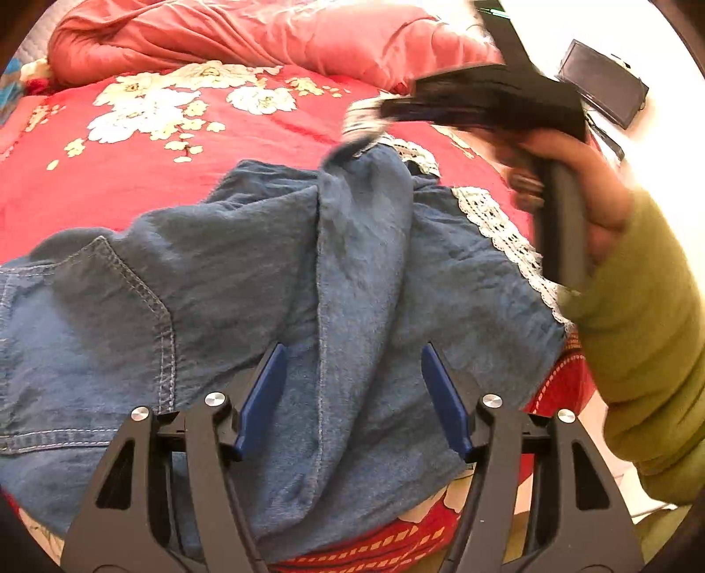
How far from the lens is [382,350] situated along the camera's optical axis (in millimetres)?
132

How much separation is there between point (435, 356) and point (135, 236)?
0.450ft

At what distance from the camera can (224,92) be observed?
0.959 feet

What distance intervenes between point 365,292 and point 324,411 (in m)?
0.068

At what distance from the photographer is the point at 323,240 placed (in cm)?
15.1

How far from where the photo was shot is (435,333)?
147 mm

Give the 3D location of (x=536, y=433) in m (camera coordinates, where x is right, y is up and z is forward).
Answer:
(0.058, -0.048, 0.061)

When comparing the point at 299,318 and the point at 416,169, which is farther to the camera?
the point at 416,169

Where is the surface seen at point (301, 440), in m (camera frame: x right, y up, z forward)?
(-0.021, -0.064, 0.095)

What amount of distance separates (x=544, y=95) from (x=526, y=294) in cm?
17.3

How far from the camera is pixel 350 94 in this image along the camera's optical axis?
0.417m

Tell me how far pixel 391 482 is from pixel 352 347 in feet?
0.220

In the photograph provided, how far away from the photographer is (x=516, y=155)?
143 millimetres

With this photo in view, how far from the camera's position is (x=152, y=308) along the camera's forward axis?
94 mm

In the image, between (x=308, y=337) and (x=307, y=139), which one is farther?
(x=307, y=139)

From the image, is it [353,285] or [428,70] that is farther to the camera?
[428,70]

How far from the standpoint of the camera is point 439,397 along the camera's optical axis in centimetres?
8.9

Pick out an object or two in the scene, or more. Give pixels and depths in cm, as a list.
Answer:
- blue pants [353, 273]: 15.2 cm
- red flowered blanket [132, 176]: 15.8 cm
